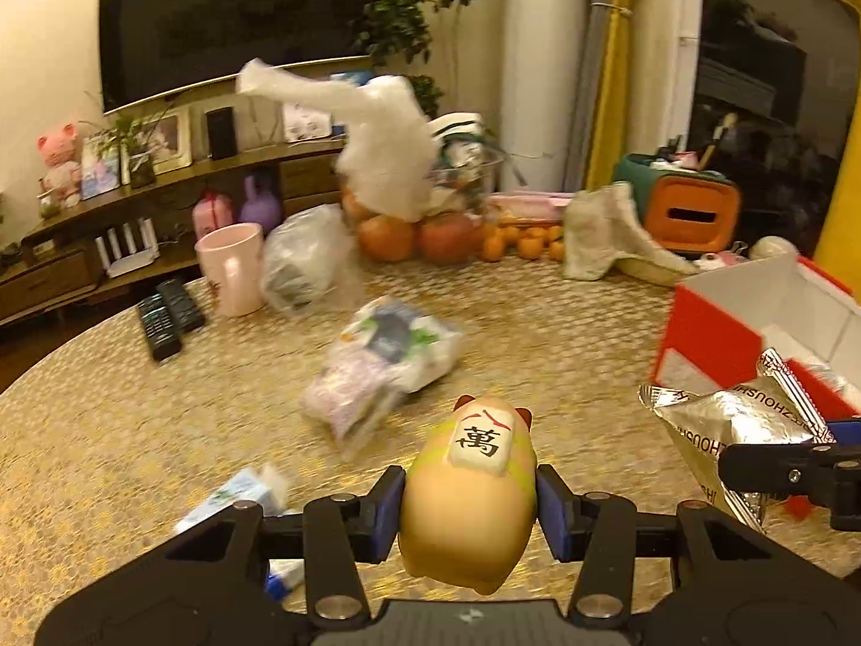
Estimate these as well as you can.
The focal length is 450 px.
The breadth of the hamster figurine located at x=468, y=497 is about 4.0 centimeters.
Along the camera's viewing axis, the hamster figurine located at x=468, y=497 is 12.2 centimeters out.
